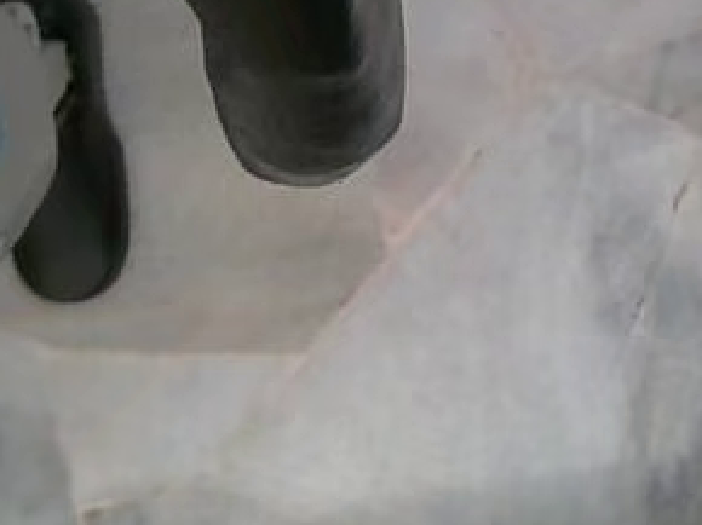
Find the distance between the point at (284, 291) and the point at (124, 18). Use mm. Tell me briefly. The point at (284, 291) and the point at (124, 18) sit about 195 mm from each other.
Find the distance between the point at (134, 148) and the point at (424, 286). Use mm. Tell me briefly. The point at (134, 148) and the point at (424, 286) sit about 197 mm from each other.
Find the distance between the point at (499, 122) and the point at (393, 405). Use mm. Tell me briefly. The point at (499, 122) and the point at (393, 405) sit about 192 mm from each other.
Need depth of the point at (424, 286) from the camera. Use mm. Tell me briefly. The estimated depth of the point at (424, 286) from the camera is 611 mm.
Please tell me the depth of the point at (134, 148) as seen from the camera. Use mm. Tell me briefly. Seen from the camera, the point at (134, 148) lies at a depth of 602 mm.
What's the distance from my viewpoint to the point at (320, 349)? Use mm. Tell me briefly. The depth of the point at (320, 349) is 609 mm.
